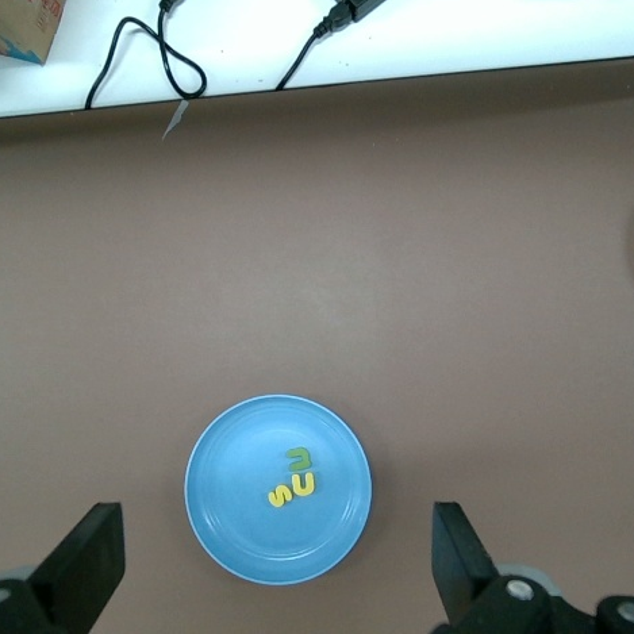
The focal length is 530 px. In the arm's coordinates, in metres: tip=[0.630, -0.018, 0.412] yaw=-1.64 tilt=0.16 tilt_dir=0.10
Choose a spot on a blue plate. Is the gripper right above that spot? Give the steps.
Blue plate: at (276, 477)
Going straight down, the gripper lands at: (315, 396)
Error right in the image: about -0.045 m
Error up in the image: about -0.087 m
Image right, in the arm's axes = (cos(yaw), sin(yaw)) = (cos(-1.64), sin(-1.64)) = (-0.069, -0.998)
Image up, in the arm's axes = (-sin(yaw), cos(yaw)) = (0.998, -0.069)
Move = error right * image right + error up * image up = -0.045 * (-0.069, -0.998) + (-0.087) * (0.998, -0.069) = (-0.084, 0.051) m
New position = tip + move = (0.630, -0.018) + (-0.084, 0.051) = (0.546, 0.033) m
Length of the move = sqrt((-0.084)^2 + 0.051^2) = 0.098 m
Lined up (within 0.02 m)? 0.098 >= 0.02, so no
